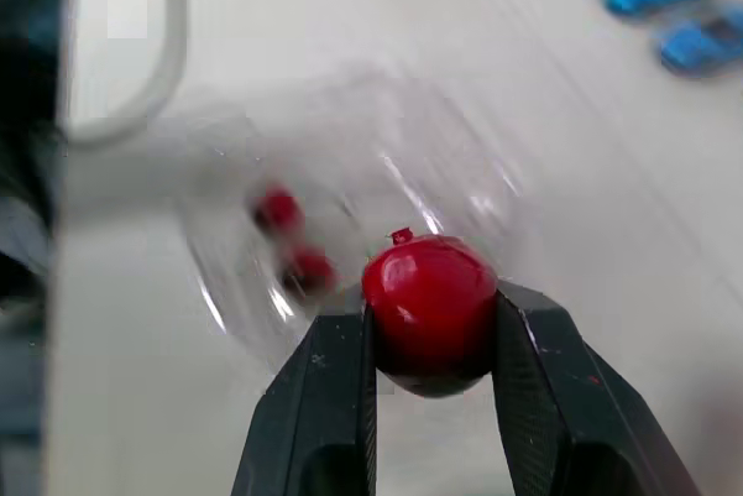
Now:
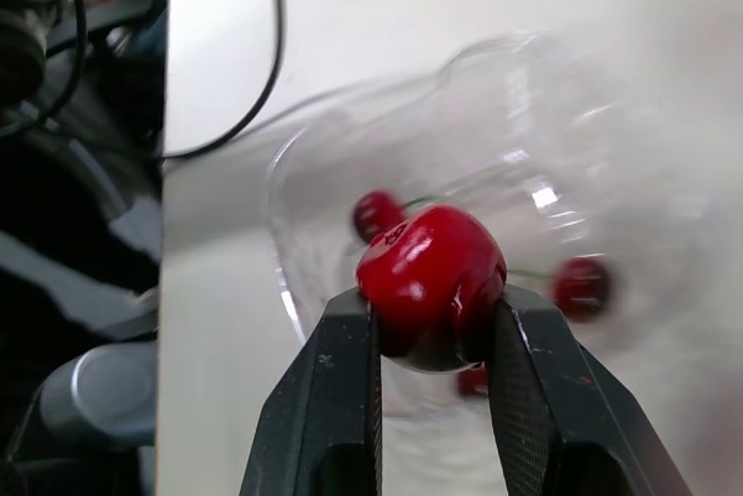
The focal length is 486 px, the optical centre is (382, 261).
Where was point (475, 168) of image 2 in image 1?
[358, 170]
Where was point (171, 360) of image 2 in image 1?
[64, 332]
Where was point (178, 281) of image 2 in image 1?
[78, 261]
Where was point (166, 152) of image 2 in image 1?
[68, 141]
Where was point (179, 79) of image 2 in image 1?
[86, 73]
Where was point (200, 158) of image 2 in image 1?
[105, 149]
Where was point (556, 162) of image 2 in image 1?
[424, 169]
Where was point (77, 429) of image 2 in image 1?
out of view
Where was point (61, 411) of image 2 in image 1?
out of view
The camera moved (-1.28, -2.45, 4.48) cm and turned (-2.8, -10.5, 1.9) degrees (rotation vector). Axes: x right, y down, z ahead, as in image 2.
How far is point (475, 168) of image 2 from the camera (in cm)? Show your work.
Match in image 1: (358, 170)
Lens distortion: small
Corrected for the turn = (358, 170) rotated by (2.8, 10.5, -1.9) degrees = (444, 144)
Parallax in x = 444 − 475 = -31 px
Pixels from centre = 444 − 382 = 62 px
Depth = (focal length × move right − pixels from centre × move ahead) ÷ parallax = (486 × (-1.28) − 62 × 4.48) ÷ (-31) = (-622.08 − 277.76) ÷ (-31) = -899.84 ÷ (-31) = 29.0 cm
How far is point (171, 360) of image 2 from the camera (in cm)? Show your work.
Match in image 1: (64, 332)
Lens distortion: small
Corrected for the turn = (64, 332) rotated by (2.8, 10.5, -1.9) degrees = (182, 310)
Parallax in y = 310 − 360 = -50 px
Pixels from centre = 310 − 261 = 49 px
Depth = (focal length × move down − pixels from centre × move ahead) ÷ parallax = (486 × (-2.45) − 49 × 4.48) ÷ (-50) = (-1190.7 − 219.52) ÷ (-50) = -1410.22 ÷ (-50) = 28.2 cm
